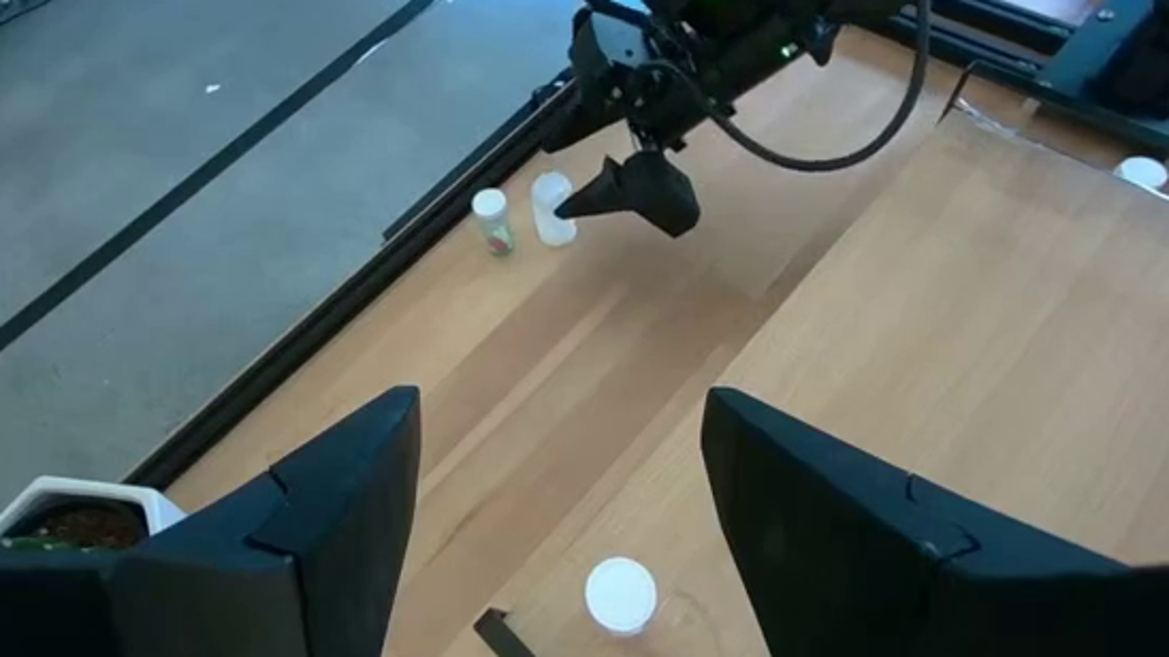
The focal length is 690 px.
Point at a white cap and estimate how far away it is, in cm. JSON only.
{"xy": [621, 587], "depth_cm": 25.8}
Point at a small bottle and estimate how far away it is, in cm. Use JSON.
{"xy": [555, 184], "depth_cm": 54.6}
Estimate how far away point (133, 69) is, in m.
2.22
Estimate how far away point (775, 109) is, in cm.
63.1
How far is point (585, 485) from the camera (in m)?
0.48
